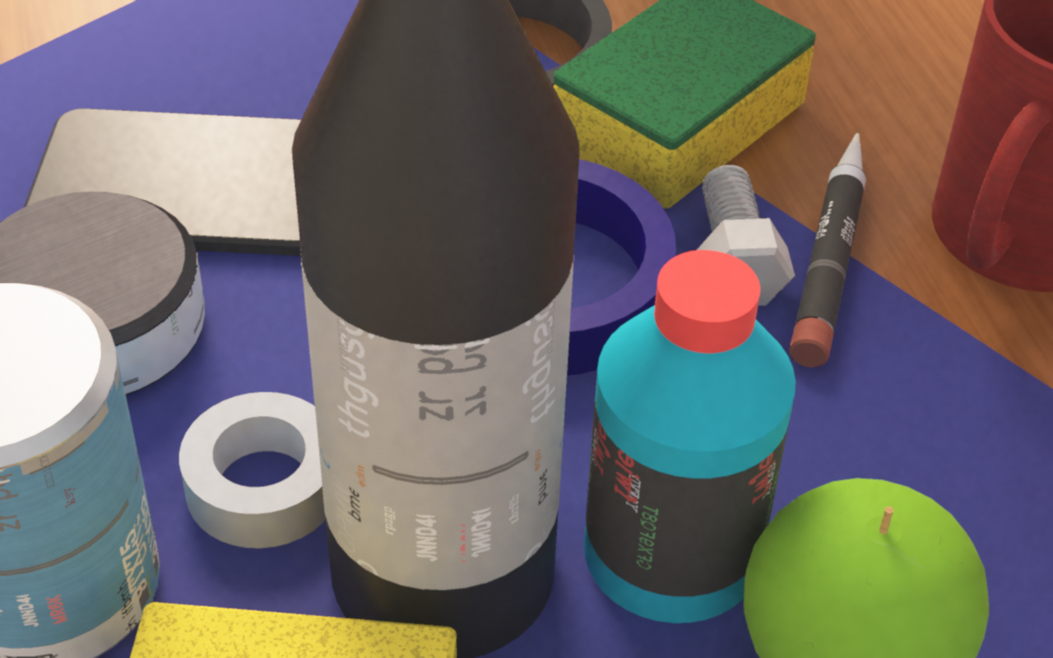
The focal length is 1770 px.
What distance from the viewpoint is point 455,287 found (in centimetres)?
45.3

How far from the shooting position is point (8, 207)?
721 millimetres

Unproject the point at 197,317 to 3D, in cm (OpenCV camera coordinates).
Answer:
(-12.3, -0.4, 66.1)

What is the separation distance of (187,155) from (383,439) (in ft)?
0.90

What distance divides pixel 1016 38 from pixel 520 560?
31.2cm

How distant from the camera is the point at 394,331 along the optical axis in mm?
466

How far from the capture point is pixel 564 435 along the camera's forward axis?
25.36 inches

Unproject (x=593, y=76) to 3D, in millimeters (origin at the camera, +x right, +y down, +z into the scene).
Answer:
(28, -104, 728)

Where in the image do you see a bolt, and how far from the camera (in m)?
(744, 230), 0.676 m

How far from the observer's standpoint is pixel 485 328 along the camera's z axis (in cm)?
46.7

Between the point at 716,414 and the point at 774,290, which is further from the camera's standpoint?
the point at 774,290

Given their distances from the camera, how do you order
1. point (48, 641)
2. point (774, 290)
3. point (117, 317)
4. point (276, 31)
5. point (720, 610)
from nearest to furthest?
point (48, 641) < point (720, 610) < point (117, 317) < point (774, 290) < point (276, 31)

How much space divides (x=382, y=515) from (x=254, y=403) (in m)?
0.12

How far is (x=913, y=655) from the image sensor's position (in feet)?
1.71

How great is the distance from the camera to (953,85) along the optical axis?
0.79 metres

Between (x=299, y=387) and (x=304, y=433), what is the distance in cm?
4.3

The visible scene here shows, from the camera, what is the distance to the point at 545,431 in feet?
1.70

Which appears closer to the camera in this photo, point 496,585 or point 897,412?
point 496,585

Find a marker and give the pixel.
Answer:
(829, 261)
